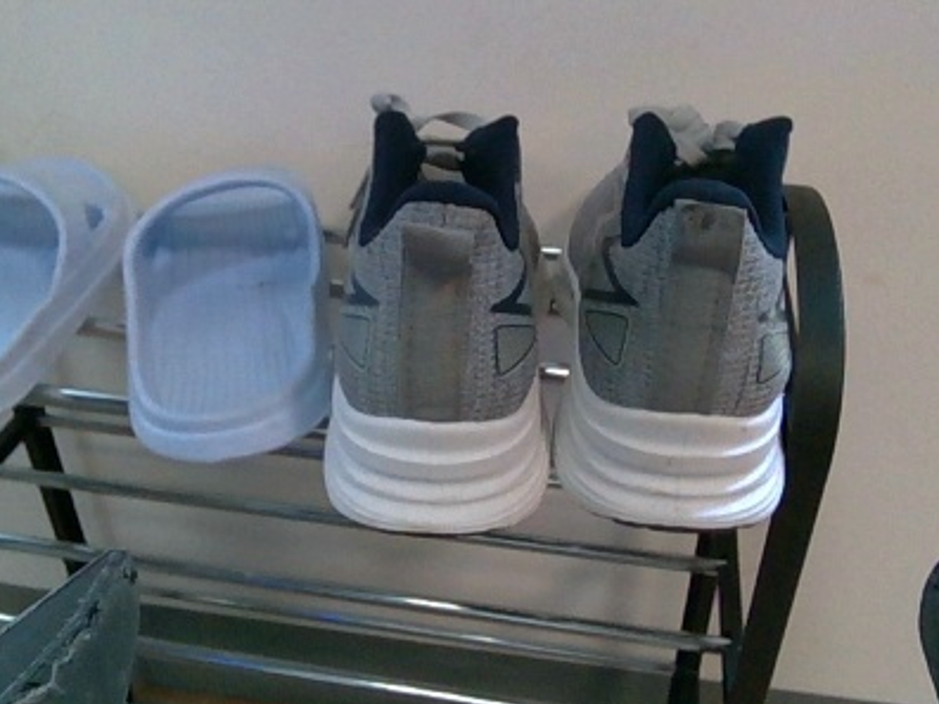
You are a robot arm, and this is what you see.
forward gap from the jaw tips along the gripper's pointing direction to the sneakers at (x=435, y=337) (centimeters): 21.8
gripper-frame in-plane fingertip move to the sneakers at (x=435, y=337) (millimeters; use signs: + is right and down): (-15, 86)
